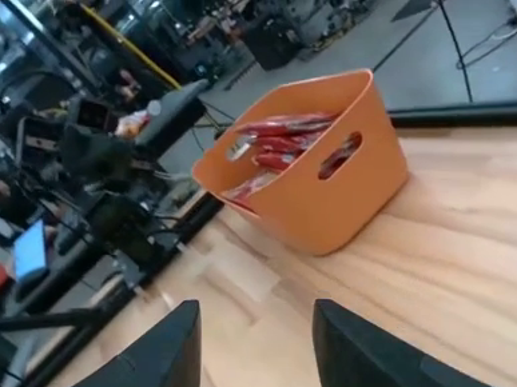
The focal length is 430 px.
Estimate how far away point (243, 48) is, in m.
5.25
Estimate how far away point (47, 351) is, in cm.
81.6
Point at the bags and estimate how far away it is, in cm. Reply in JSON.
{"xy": [278, 136], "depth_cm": 50.8}
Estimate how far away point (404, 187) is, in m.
0.47
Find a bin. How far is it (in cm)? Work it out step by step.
Pixel: (331, 179)
Edge pixels: (256, 219), (379, 92)
Apparent span = √((379 - 256)² + (219 - 92)²) = 177 px
Actual span ≈ 17.2 cm
Distance from the camera = focal length × actual span / apparent span = 430 × 17.2 / 177 = 41.8 cm
